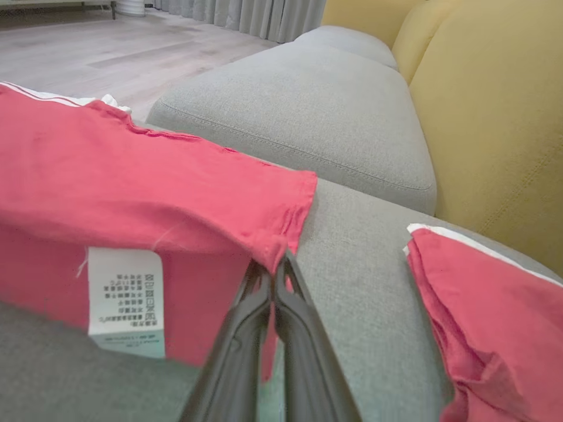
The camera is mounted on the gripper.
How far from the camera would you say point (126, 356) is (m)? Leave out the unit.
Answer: 0.133
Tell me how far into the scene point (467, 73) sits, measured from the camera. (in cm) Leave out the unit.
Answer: 70.8
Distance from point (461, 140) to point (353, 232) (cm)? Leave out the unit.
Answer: 46.4
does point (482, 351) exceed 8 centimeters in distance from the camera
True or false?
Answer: true
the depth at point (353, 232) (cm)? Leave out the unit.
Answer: 26.3
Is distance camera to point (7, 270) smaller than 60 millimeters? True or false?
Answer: false
